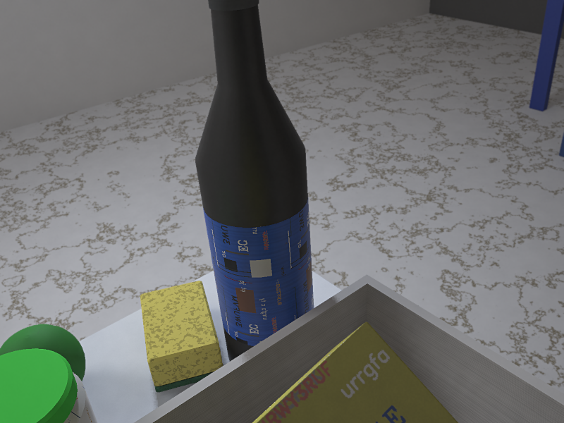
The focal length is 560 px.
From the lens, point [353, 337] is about 0.8 feet away.
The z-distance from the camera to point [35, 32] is 9.0 feet.
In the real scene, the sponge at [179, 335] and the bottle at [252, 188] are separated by 0.5 feet, point to point.
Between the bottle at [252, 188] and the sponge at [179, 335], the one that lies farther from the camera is the sponge.
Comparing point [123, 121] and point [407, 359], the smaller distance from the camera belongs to point [407, 359].
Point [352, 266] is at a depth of 5.6 feet.
